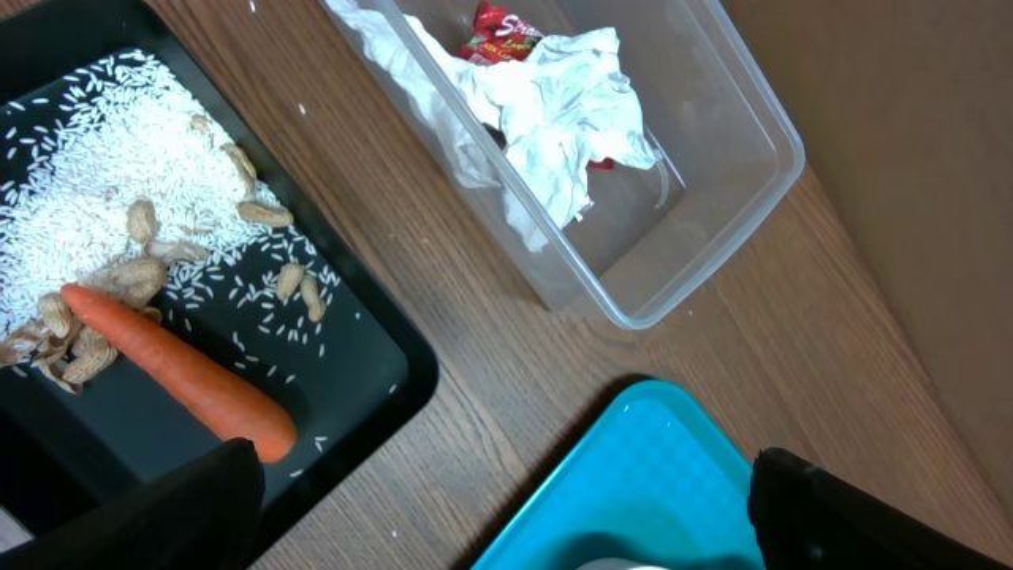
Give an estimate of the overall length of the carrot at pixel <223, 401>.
13.5 cm.
